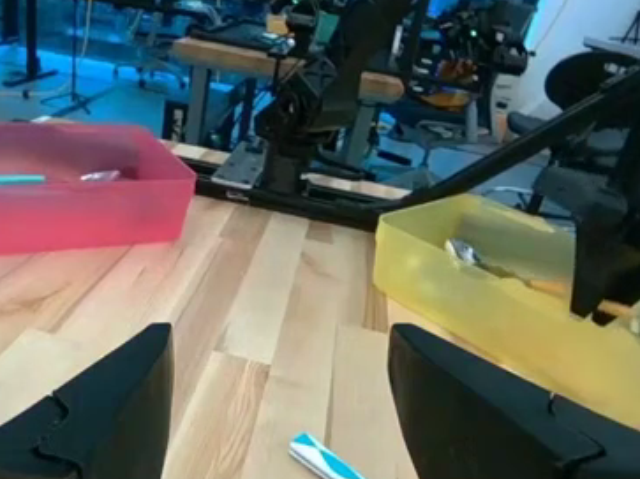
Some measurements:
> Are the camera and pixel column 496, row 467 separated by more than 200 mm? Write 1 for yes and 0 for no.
0
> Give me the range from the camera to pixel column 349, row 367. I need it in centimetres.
Approximately 43 cm.
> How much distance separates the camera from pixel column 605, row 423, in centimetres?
7 cm from the camera.
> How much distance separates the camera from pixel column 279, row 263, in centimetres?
56 cm.
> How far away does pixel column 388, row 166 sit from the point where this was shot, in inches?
It's roughly 141 in from the lens.
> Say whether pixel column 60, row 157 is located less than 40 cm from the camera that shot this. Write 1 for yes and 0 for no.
0
